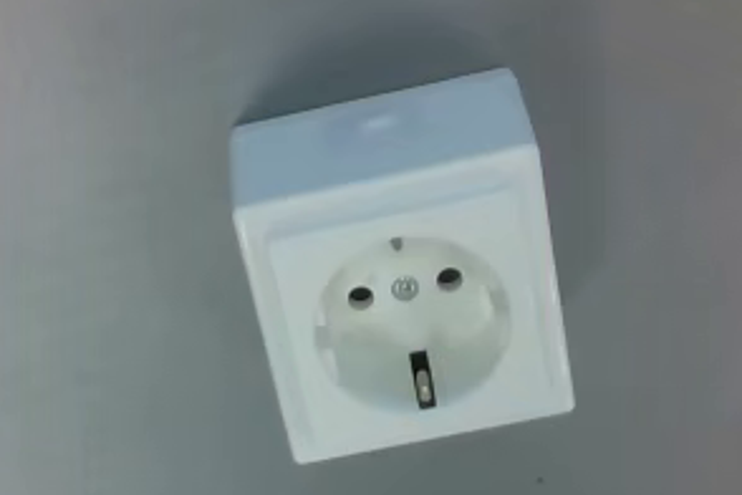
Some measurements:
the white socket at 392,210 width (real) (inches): 2.3
